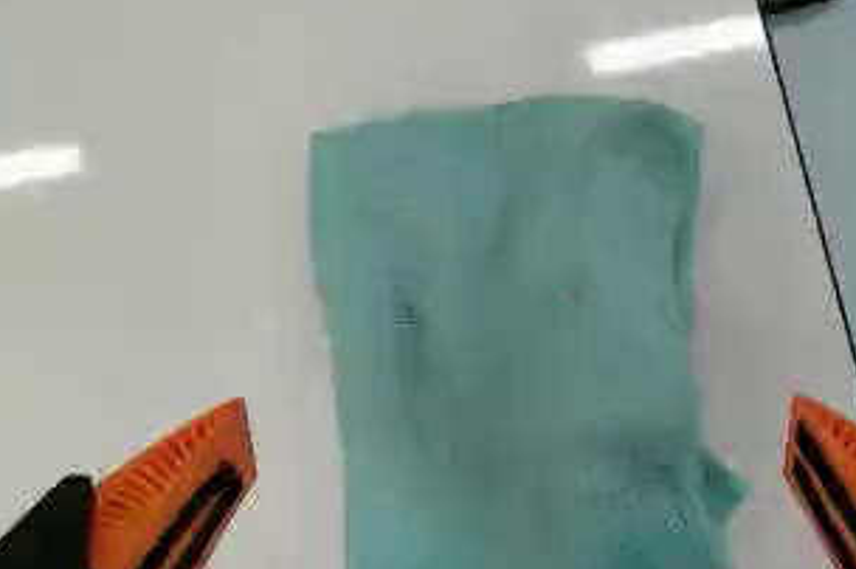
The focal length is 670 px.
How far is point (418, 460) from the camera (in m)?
0.282
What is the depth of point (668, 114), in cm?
29.0
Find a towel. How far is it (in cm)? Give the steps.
Position in the image: (513, 381)
Endpoints: (335, 410), (696, 373)
Span in pixels = √((696 - 335)² + (410 - 373)²) = 363 px
True span ≈ 15.5 cm
Distance from the camera = focal length × true span / span in pixels = 670 × 15.5 / 363 = 28.6 cm
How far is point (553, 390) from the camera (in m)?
0.263
